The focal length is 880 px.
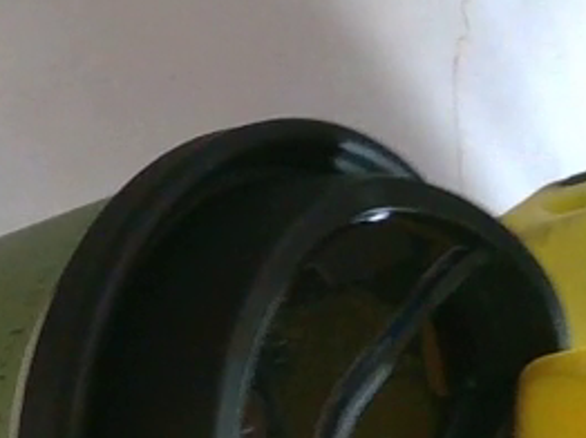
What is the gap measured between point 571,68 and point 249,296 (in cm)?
37.7

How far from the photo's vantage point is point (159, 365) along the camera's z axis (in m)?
0.090

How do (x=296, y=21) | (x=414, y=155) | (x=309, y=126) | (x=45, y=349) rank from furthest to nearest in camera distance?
(x=414, y=155) → (x=296, y=21) → (x=309, y=126) → (x=45, y=349)

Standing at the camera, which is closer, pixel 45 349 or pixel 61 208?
pixel 45 349

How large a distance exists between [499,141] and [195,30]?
16.7 centimetres

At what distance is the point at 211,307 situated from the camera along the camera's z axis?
9.0cm

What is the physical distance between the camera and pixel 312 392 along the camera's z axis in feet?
0.334

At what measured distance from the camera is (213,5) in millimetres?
264

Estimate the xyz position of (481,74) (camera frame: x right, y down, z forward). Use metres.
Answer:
(0.076, -0.059, 0.373)

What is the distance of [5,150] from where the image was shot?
0.207 meters

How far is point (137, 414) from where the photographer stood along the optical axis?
90 millimetres

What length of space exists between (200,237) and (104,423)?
0.023 metres

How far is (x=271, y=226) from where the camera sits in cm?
9.5

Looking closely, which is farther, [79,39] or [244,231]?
[79,39]

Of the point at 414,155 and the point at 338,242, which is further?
the point at 414,155

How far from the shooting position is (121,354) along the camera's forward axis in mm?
93

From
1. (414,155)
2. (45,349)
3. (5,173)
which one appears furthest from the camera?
(414,155)

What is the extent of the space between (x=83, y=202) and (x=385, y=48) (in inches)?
5.79

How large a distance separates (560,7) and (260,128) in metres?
0.357

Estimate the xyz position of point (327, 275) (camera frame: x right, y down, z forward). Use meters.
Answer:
(0.004, 0.007, 0.105)

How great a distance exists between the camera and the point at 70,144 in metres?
0.221

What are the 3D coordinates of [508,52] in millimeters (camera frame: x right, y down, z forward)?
(91, -71, 392)

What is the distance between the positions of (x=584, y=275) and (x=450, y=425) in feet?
0.213
